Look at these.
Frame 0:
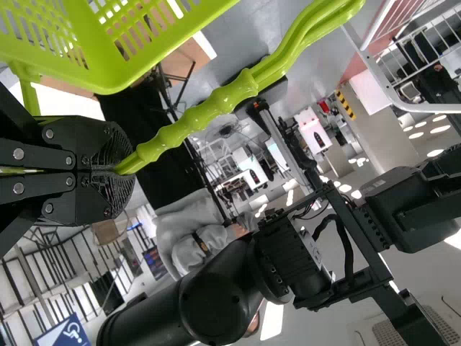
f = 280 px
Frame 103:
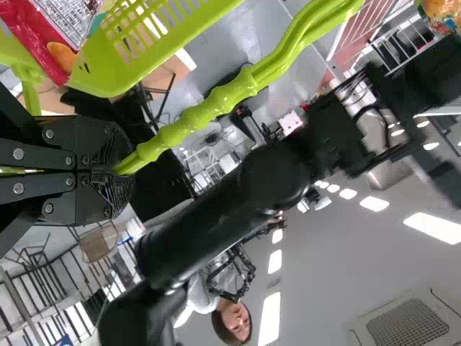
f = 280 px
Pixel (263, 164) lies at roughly 305 millimetres from the camera.
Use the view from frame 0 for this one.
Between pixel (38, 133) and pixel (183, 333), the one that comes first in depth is pixel (38, 133).
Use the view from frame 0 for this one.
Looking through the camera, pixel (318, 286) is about 284 millimetres away.
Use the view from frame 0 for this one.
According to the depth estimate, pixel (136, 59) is 297 millimetres from the camera.
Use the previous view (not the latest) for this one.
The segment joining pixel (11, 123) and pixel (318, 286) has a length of 282 millimetres.
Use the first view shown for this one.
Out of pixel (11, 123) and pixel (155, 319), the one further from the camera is pixel (155, 319).
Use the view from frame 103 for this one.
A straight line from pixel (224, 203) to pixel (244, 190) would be 28 millimetres long.
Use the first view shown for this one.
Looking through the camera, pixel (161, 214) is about 1522 millimetres away.
